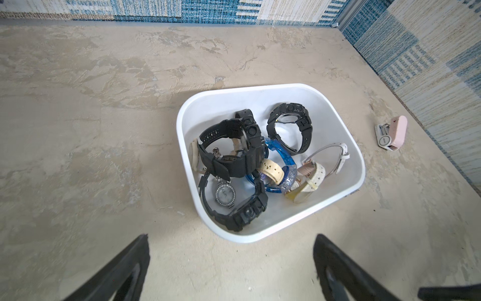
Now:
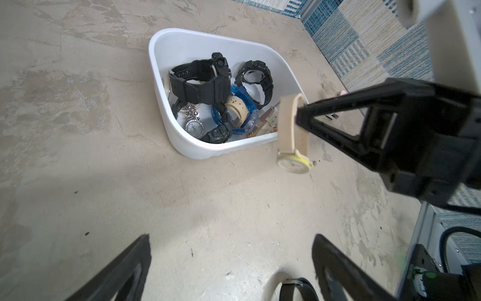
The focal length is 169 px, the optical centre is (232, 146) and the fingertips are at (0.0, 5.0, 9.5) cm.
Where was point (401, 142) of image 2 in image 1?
out of view
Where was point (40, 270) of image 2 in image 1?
out of view
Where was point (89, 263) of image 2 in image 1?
out of view
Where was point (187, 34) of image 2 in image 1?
[215, 95]
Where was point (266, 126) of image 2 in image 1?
[308, 188]
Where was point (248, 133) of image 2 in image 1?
[285, 192]
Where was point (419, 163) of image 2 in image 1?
out of view
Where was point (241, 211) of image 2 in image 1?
[280, 291]
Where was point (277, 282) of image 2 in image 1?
out of view
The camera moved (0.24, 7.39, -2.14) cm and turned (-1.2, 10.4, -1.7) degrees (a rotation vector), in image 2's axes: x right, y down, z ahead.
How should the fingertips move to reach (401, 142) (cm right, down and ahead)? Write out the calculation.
Same point in image 1: out of view, so can't triangulate
Depth by eye ≈ 12.4 cm
Right of the camera = (x - centre x) * depth / focal length = (401 - 232) * 12.4 / 169 = 12.4 cm
Down from the camera = (y - centre y) * depth / focal length = (142 - 146) * 12.4 / 169 = -0.3 cm
From the fingertips = (right, down, depth) - fingertips = (12.4, -0.3, 12.4) - (0.0, 5.0, 9.5) = (12.4, -5.3, 2.9) cm
Between the fingers? no
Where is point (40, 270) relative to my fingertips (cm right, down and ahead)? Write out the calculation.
Same point in image 1: out of view, so can't triangulate
Depth by eye ≈ 13.3 cm
Right of the camera ≈ -15.2 cm
Down from the camera ≈ 9.3 cm
From the fingertips = (right, down, depth) - fingertips = (-15.2, 9.3, 13.3) - (0.0, 5.0, 9.5) = (-15.2, 4.3, 3.8) cm
Between the fingers? no
